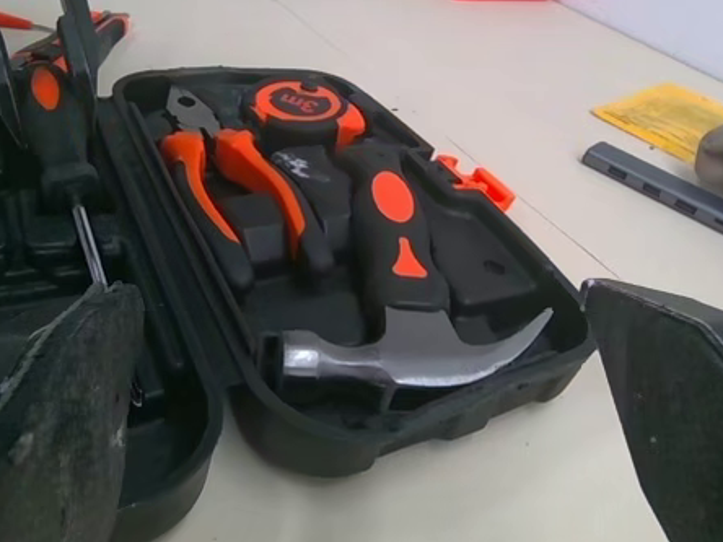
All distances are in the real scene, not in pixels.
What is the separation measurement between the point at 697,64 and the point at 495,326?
568 mm

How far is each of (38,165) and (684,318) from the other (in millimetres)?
237

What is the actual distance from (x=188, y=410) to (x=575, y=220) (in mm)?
248

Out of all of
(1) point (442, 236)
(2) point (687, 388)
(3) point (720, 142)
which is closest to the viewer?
(2) point (687, 388)

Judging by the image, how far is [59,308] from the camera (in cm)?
8.4

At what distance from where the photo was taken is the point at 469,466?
0.691 feet

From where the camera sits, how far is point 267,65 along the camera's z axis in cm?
43.8

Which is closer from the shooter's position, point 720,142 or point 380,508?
point 380,508

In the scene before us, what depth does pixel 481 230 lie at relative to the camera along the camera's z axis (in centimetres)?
28.1

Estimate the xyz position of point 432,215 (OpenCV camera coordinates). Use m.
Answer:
(0.030, -0.025, 0.281)

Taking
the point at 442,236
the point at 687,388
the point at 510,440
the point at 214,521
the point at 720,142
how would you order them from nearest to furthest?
the point at 687,388 → the point at 214,521 → the point at 510,440 → the point at 442,236 → the point at 720,142

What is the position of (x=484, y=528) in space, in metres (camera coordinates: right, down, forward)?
(0.035, 0.075, 0.194)

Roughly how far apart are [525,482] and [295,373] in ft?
0.27

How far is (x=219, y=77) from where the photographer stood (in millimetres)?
339

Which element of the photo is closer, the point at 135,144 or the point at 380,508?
the point at 380,508

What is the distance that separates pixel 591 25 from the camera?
71.2 centimetres

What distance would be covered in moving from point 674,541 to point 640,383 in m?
0.02

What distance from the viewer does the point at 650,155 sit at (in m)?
0.45

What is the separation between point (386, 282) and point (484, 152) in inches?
7.68

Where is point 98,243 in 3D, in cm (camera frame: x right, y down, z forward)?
(-9.2, -1.0, 21.9)

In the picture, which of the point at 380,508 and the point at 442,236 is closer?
the point at 380,508

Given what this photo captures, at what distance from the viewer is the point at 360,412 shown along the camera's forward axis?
20.0 centimetres

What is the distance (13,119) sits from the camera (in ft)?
0.80
